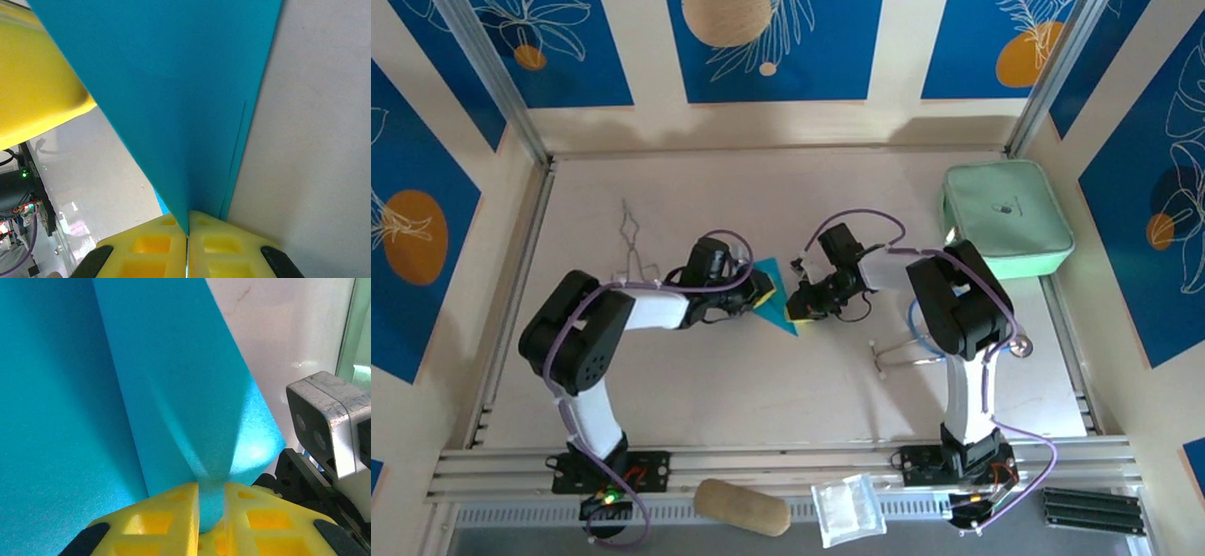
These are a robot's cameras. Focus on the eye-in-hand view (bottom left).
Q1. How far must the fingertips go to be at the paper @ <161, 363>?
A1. Roughly 5.1 cm

